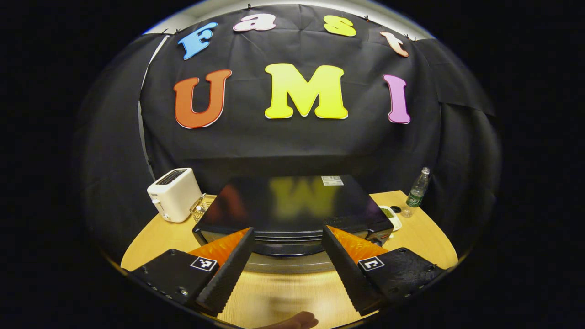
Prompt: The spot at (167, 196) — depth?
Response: ~31.5 cm

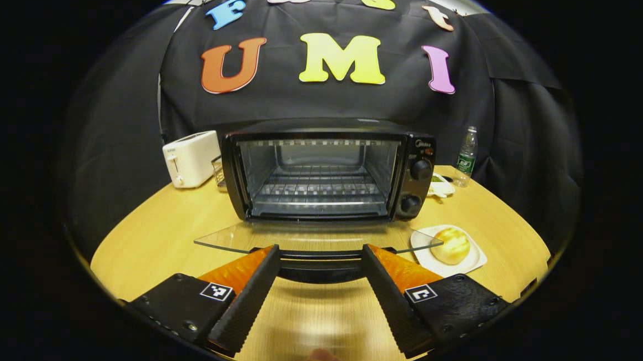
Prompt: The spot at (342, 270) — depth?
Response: ~13.4 cm

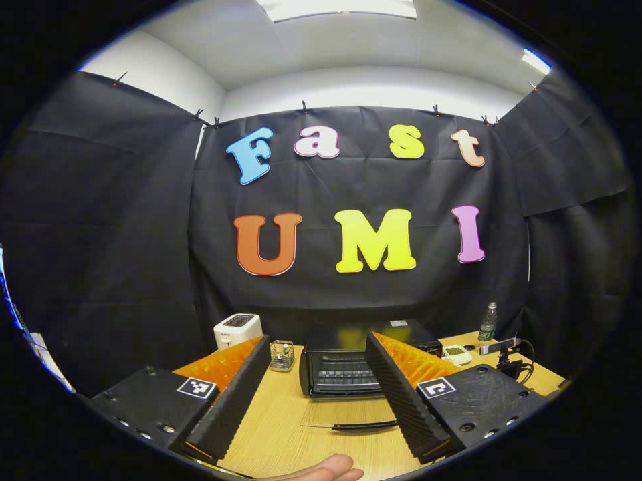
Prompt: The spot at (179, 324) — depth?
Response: ~72.7 cm

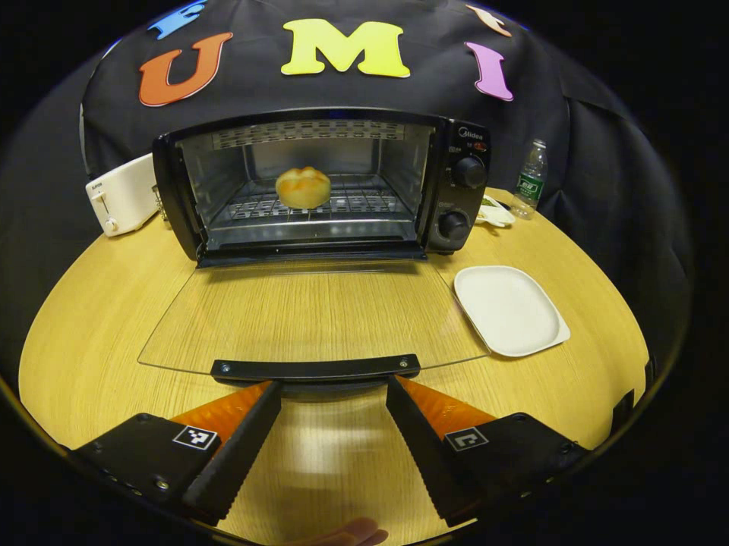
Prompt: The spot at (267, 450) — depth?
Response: ~11.3 cm

